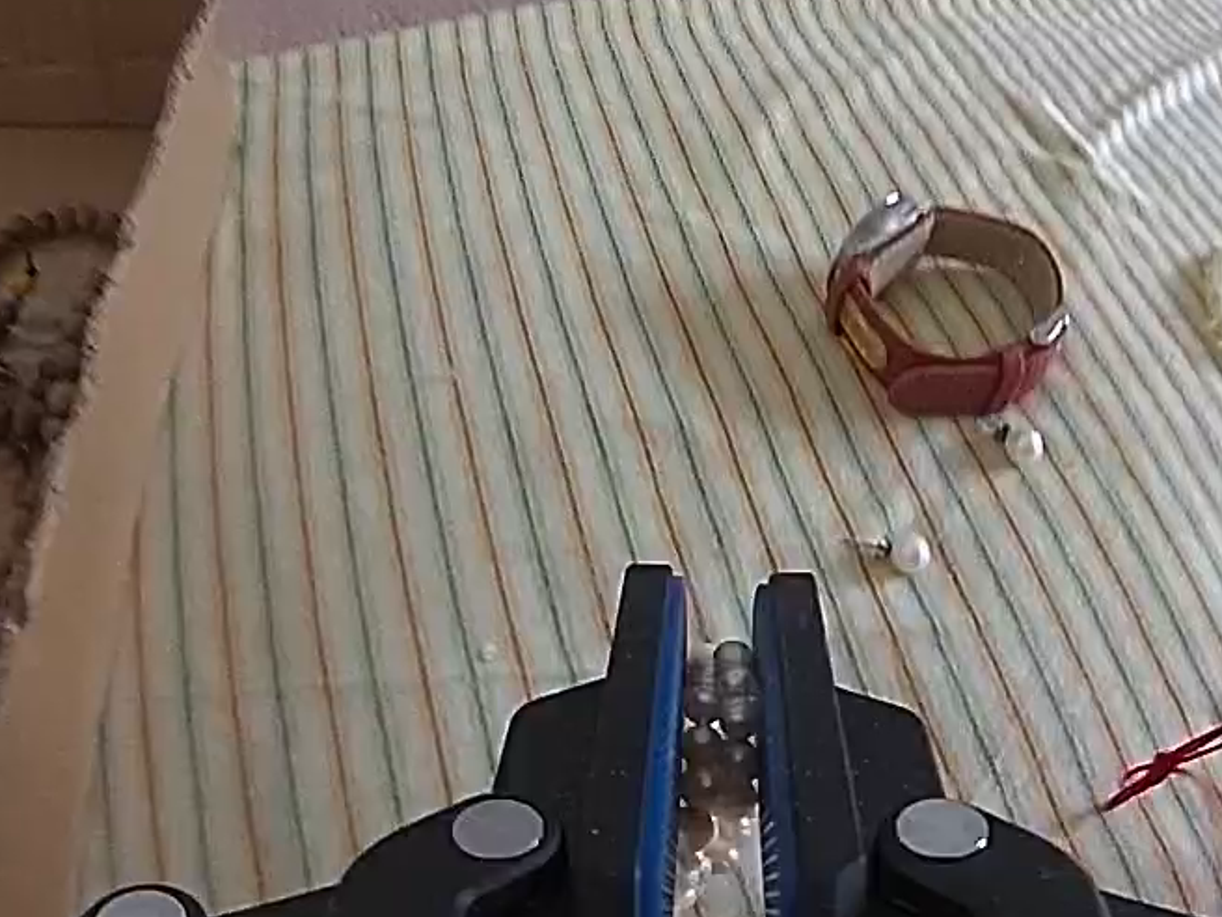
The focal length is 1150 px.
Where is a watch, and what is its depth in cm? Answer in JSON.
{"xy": [908, 235], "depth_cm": 28.4}
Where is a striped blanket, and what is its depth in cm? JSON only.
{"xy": [515, 343], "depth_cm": 26.5}
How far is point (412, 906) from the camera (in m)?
0.071
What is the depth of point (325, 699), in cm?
20.1
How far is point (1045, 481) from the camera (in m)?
0.259
